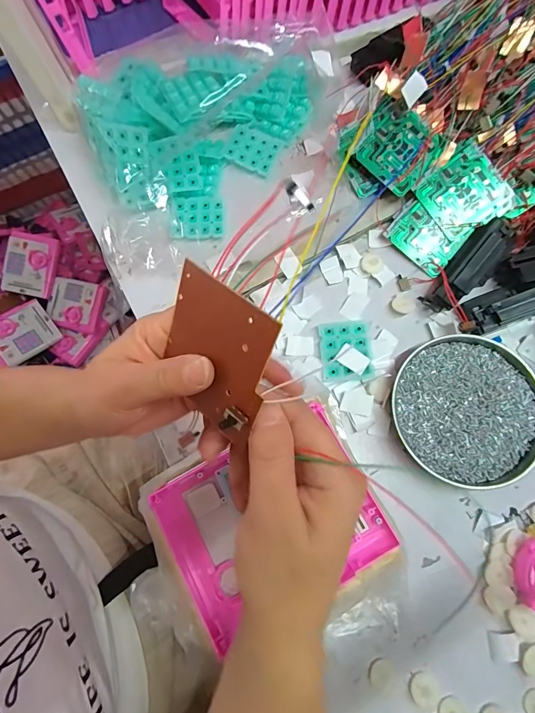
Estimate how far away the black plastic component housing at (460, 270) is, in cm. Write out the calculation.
Endpoints: (506, 221), (433, 311)
Physical size ~ 11.3 cm
Size in the image = sqrt((506 - 433)**2 + (311 - 221)**2) = 116 px
Focal length ~ 370 px
Distance = focal length * physical size / size in the image = 370 * 11.3 / 116 = 36.0 cm
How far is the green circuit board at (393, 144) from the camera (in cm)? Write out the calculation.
Endpoints: (372, 119), (430, 168)
Physical size ~ 7.9 cm
Size in the image = sqrt((430 - 372)**2 + (168 - 119)**2) = 76 px
Distance = focal length * physical size / size in the image = 370 * 7.9 / 76 = 38.5 cm
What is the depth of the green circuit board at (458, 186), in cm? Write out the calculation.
Endpoints: (455, 150), (506, 215)
Physical size ~ 8.3 cm
Size in the image = sqrt((506 - 455)**2 + (215 - 150)**2) = 83 px
Distance = focal length * physical size / size in the image = 370 * 8.3 / 83 = 37.0 cm
